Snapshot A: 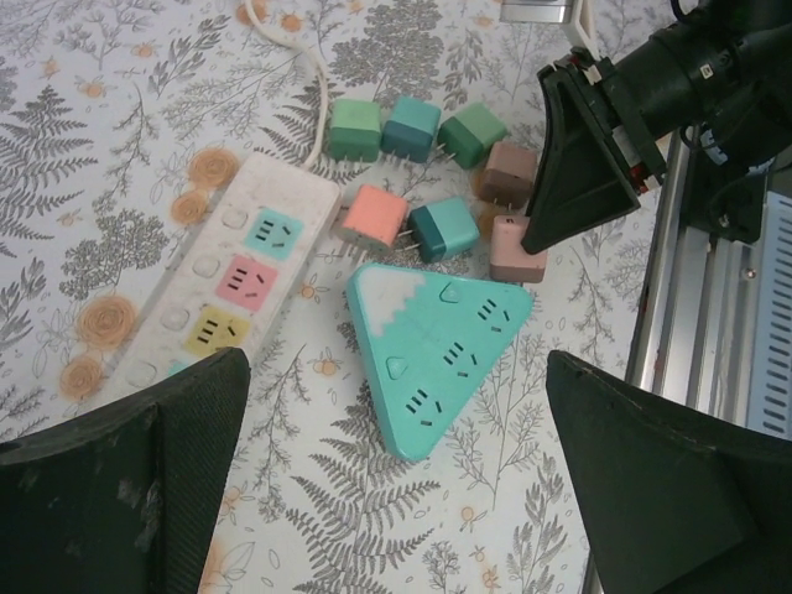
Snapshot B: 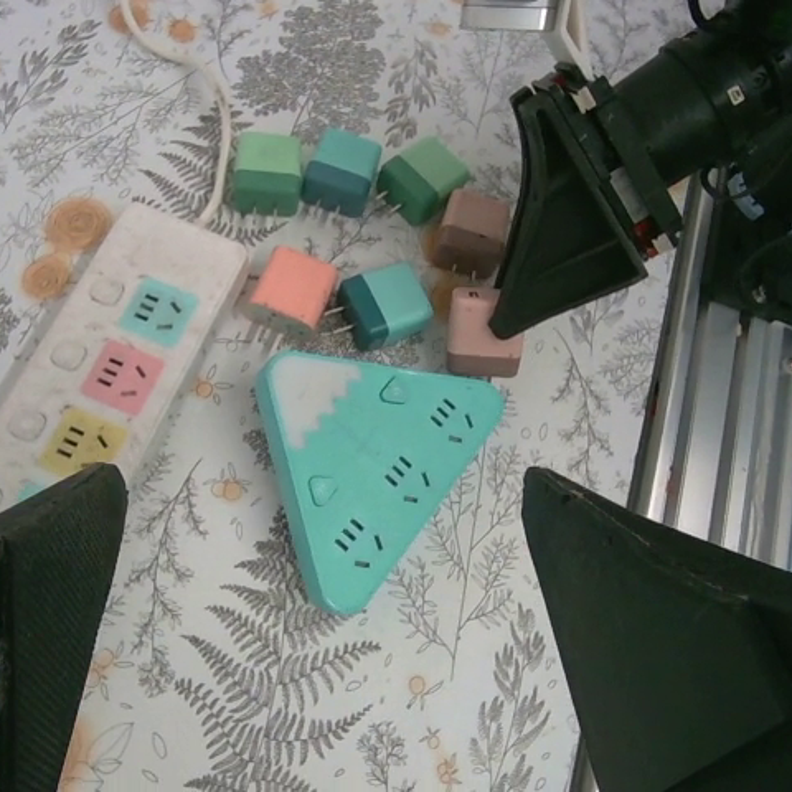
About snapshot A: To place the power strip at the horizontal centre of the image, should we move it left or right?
right

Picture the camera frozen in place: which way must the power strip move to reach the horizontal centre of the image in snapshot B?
right

